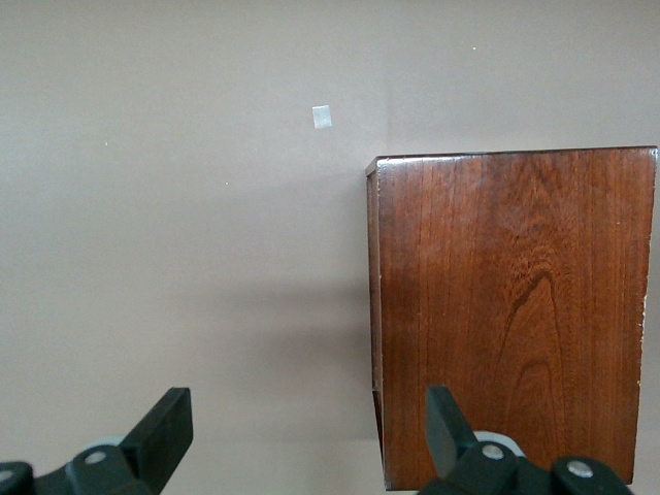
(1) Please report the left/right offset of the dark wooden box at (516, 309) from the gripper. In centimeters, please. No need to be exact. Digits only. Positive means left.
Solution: -19
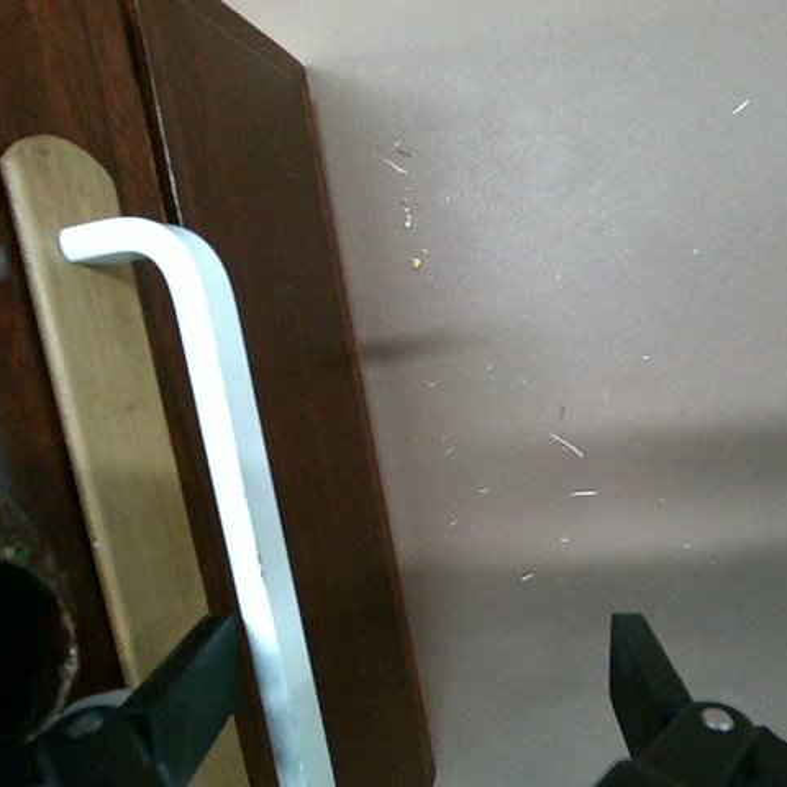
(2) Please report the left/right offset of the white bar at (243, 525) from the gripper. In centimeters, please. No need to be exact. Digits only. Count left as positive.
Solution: 4
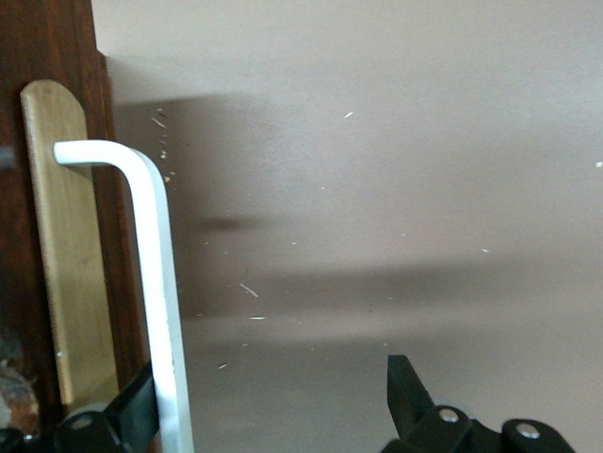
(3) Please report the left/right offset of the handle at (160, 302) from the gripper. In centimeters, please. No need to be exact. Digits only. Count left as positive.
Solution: 4
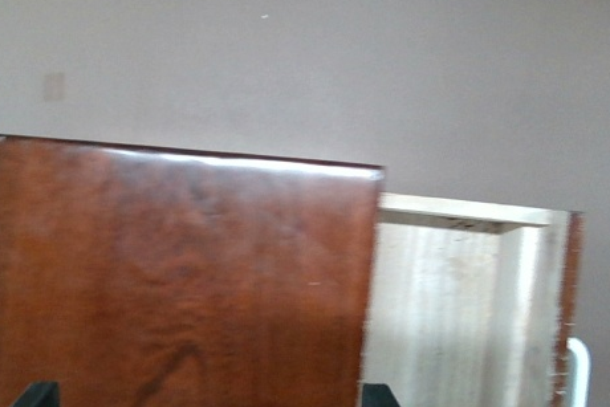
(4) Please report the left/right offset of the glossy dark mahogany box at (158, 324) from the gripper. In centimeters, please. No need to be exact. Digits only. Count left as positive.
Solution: 4
